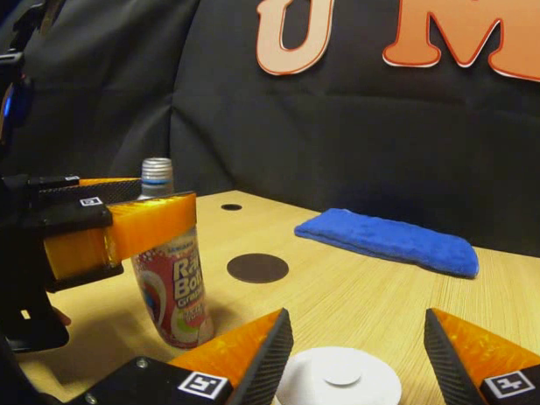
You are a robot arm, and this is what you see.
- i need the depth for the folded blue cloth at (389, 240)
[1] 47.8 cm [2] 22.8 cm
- [1] 47.8 cm
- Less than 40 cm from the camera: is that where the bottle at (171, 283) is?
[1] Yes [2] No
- [1] Yes
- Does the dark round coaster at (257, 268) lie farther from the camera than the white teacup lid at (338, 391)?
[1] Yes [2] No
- [1] Yes
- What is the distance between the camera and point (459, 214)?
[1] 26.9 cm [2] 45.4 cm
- [2] 45.4 cm
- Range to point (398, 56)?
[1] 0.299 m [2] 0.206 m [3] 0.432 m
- [3] 0.432 m
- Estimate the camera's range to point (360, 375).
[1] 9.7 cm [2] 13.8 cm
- [2] 13.8 cm
